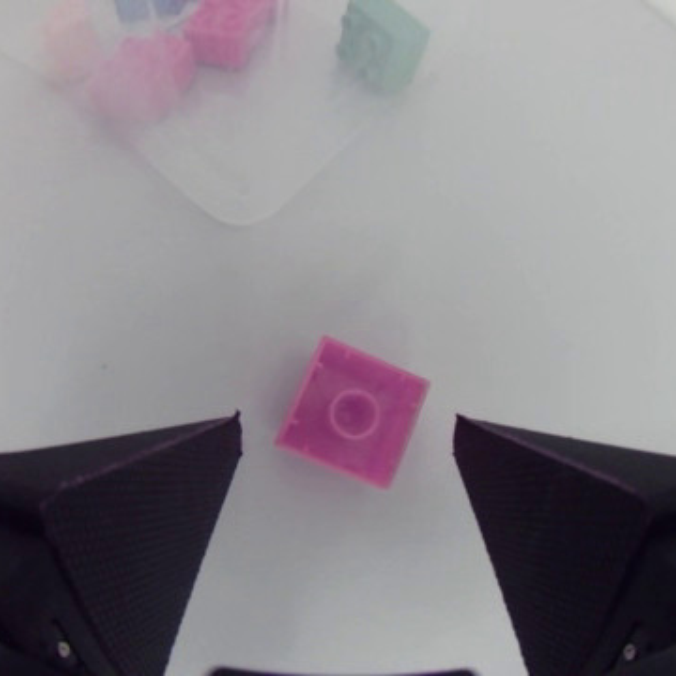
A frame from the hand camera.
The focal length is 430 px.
| distance from the pink brick near column 141, row 77 to the small magenta plastic duplo brick near column 359, row 400 (inches) | 5.5 |
| the small magenta plastic duplo brick near column 359, row 400 aperture needed (inches) | 1.2 |
